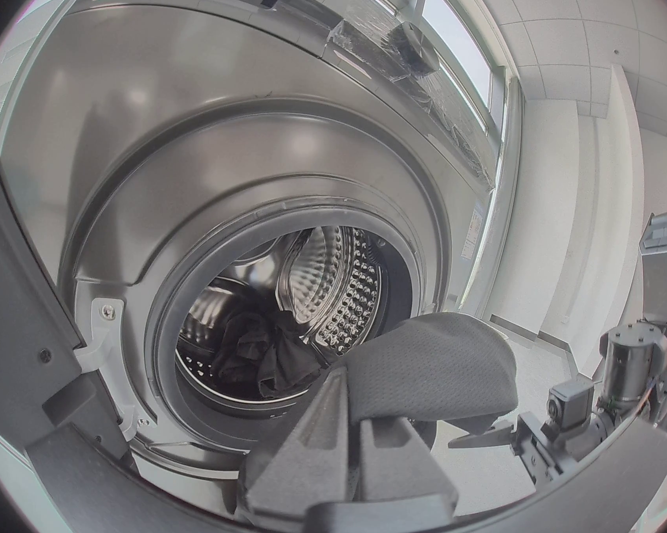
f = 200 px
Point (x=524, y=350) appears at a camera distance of 133.7 centimetres.
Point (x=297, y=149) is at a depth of 13.2 centimetres.
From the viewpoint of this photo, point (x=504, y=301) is 170.9 centimetres away.
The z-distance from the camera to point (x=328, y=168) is 15.0 centimetres.
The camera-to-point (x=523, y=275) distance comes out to 155.3 centimetres.
